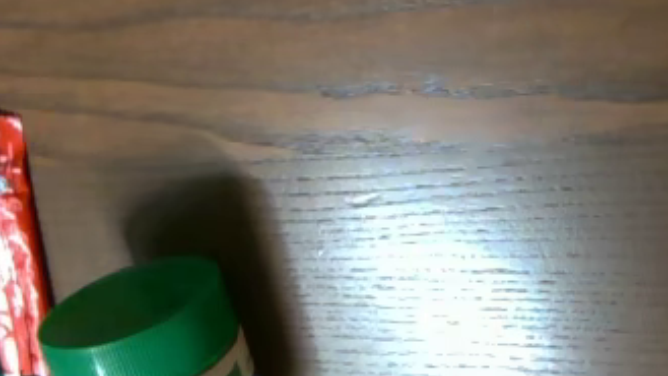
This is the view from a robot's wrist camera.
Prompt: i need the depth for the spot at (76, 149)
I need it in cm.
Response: Somewhere near 26.6 cm.

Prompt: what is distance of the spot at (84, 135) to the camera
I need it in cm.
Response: Roughly 26.3 cm.

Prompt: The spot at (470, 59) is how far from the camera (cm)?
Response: Roughly 20.4 cm.

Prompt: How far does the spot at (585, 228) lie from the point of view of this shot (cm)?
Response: 21.3 cm, roughly.

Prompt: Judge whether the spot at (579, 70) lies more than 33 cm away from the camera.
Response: nope

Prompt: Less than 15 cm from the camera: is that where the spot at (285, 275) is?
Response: nope

